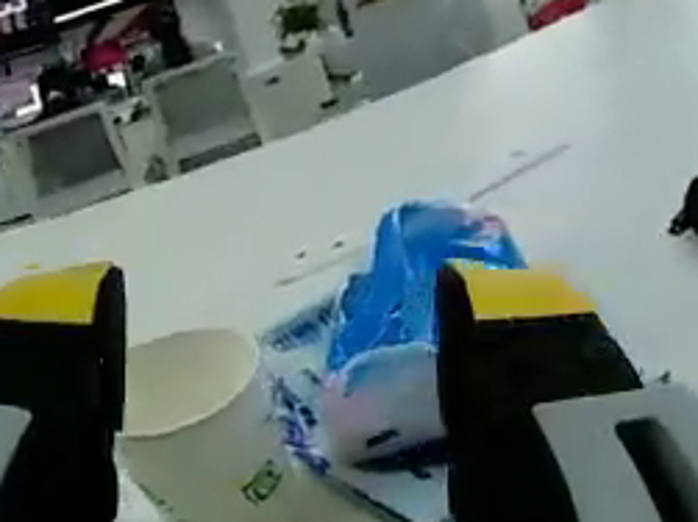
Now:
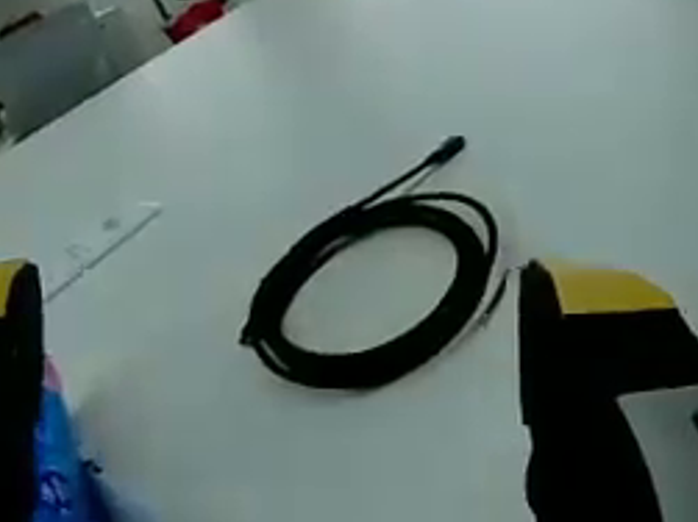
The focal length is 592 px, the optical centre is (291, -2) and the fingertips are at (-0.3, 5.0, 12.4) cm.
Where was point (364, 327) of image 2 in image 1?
out of view
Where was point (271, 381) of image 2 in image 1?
out of view
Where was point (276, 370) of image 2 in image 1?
out of view
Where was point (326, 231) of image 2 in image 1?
out of view
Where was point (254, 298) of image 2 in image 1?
[686, 194]
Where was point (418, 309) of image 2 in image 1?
out of view
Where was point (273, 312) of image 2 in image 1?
out of view
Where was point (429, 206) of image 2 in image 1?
out of view
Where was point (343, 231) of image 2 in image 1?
out of view
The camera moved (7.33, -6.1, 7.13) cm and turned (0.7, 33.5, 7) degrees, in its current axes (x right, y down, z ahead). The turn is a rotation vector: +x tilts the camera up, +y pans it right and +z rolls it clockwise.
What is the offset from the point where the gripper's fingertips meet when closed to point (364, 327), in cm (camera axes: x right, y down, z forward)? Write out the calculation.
Same point in image 1: out of view, so can't triangulate
Estimated depth ≈ 25.2 cm
Right of the camera ≈ 3.5 cm
Down from the camera ≈ 15.9 cm
From the fingertips = (right, down, depth) - fingertips = (3.5, 15.9, 25.2) - (-0.3, 5.0, 12.4) = (3.8, 10.9, 12.8) cm
If I closed now, would that point be between the fingertips? no
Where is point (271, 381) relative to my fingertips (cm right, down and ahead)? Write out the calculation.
Same point in image 1: out of view, so can't triangulate
Estimated depth ≈ 23.7 cm
Right of the camera ≈ -1.0 cm
Down from the camera ≈ 18.2 cm
From the fingertips = (right, down, depth) - fingertips = (-1.0, 18.2, 23.7) - (-0.3, 5.0, 12.4) = (-0.7, 13.2, 11.3) cm
If I closed now, would that point be between the fingertips? no
